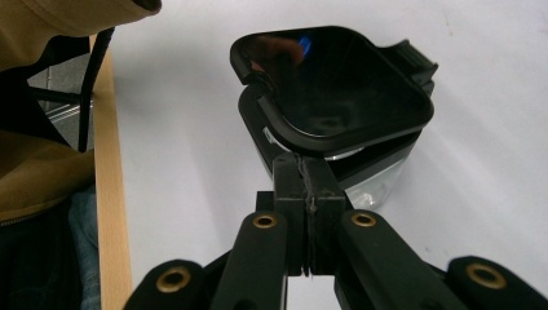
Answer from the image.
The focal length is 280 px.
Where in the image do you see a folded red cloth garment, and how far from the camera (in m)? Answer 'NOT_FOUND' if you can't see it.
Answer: NOT_FOUND
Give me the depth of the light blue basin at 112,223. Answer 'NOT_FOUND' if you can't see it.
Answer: NOT_FOUND
Let me know the depth of the lid at 336,84. Answer 'NOT_FOUND' if you can't see it.
Answer: 0.130 metres
